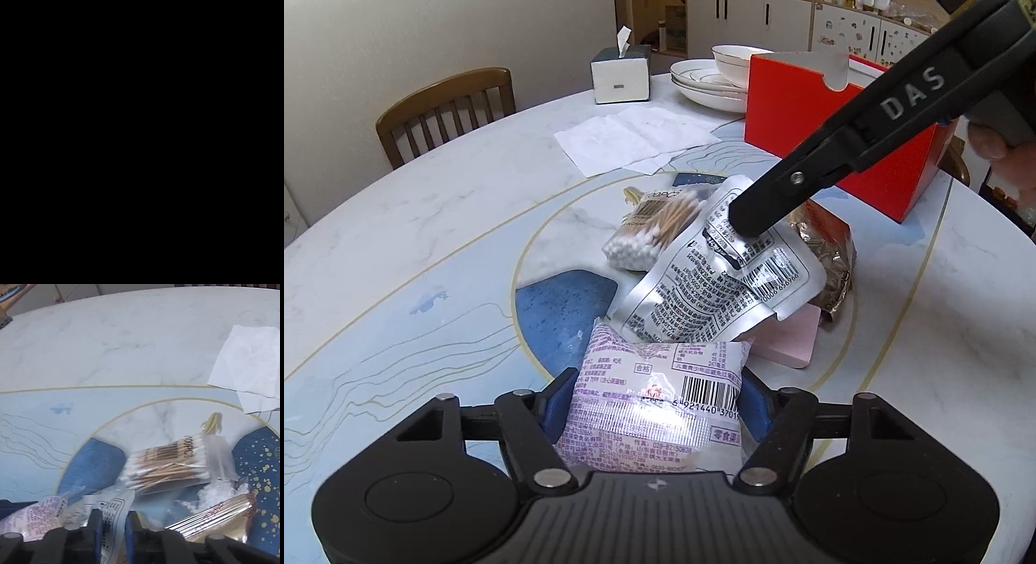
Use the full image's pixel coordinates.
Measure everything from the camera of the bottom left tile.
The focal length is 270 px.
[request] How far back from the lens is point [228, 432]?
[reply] 10.7 inches
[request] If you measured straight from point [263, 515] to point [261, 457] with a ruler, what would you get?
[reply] 2.3 inches
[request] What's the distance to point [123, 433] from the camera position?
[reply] 12.0 inches
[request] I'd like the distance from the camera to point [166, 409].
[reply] 12.3 inches
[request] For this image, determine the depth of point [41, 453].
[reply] 12.4 inches
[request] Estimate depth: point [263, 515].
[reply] 8.3 inches
